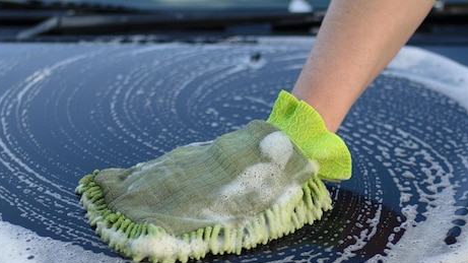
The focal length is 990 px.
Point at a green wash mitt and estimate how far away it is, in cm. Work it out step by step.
Position in the image: (220, 189)
Edges: (92, 225), (346, 150)
Apparent span = √((346 - 92)² + (225 - 150)²) = 265 px
Actual span ≈ 23.0 cm
Depth = focal length · actual span / apparent span = 990 · 23.0 / 265 = 85.9 cm
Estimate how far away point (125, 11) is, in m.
1.270
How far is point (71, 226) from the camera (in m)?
0.864
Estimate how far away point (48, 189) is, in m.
0.912
